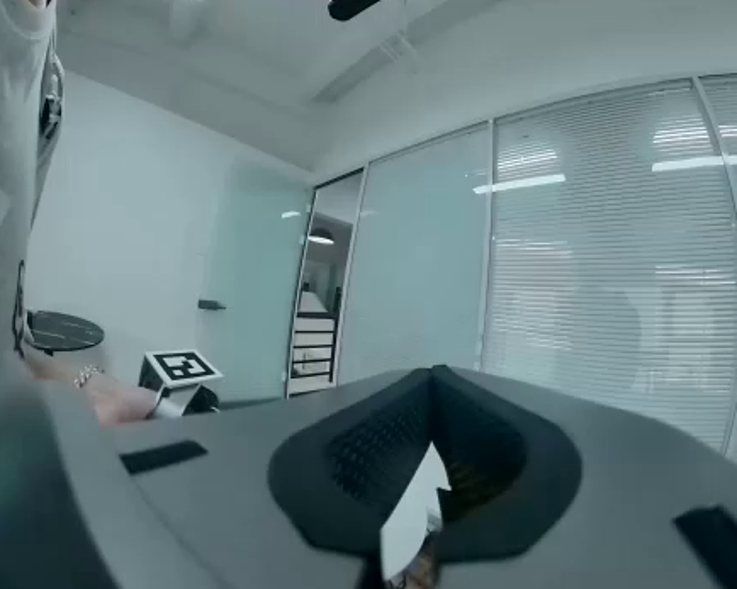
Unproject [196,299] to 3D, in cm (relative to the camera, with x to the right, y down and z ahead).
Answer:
(-140.3, 8.4, 200.6)

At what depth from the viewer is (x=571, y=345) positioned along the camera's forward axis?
0.82 metres

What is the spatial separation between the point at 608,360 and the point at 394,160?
171.3cm

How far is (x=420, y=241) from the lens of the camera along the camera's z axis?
56.46 inches

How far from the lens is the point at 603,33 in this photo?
0.55m

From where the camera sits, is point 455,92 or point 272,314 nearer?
point 455,92

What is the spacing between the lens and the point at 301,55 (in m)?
1.90

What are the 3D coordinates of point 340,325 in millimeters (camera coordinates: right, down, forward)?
(-202, 220, 1895)

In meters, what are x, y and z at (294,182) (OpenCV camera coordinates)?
(-0.770, -1.078, 2.410)

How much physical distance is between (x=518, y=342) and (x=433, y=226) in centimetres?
76.5

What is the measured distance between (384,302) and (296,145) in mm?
2009

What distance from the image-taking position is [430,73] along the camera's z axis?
1460 millimetres

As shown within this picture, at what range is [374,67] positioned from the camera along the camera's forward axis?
6.315 ft

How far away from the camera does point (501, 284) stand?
1.07 m

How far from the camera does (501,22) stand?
3.308 ft

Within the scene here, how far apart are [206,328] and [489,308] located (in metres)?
2.13

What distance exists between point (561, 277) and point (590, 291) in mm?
132

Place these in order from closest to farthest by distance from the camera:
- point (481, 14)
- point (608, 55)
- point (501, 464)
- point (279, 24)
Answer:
point (501, 464) → point (608, 55) → point (481, 14) → point (279, 24)

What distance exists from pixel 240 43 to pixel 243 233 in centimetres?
192.1

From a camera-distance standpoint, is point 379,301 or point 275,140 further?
point 275,140

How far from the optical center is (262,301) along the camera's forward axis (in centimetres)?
234.3

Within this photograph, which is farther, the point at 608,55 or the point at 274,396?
the point at 274,396

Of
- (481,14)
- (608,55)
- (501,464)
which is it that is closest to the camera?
(501,464)
